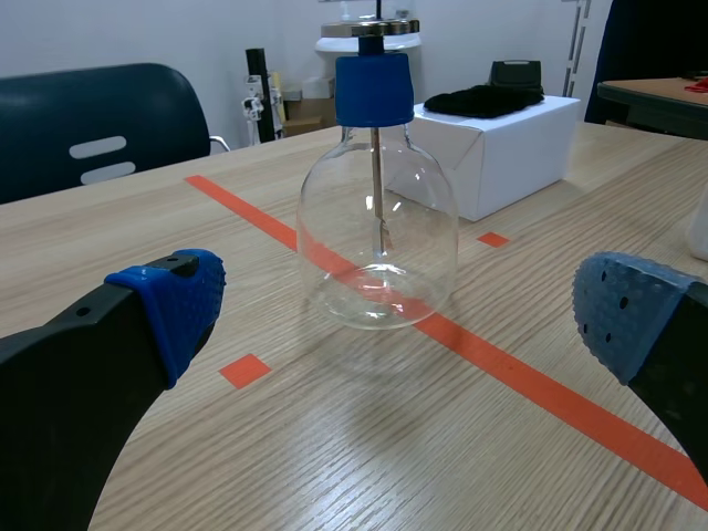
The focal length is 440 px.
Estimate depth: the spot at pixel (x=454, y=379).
23.3 centimetres
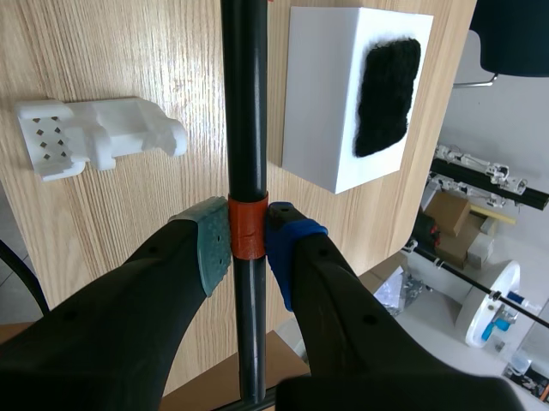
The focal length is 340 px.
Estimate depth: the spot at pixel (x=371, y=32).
26.0 centimetres
